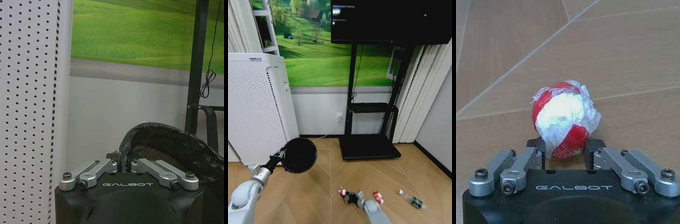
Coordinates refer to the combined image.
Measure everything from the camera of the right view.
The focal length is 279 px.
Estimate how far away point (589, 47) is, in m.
0.325
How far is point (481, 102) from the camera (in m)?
0.280
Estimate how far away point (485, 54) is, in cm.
33.4
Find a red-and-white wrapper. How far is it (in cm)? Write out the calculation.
Location: (565, 115)
Edges: (536, 132), (593, 104)
Size in pixels = √((593 − 536)² + (132 − 104)²) = 64 px
Real size ≈ 4.5 cm
Distance from the camera = focal length × real size / size in pixels = 279 × 4.5 / 64 = 19.6 cm
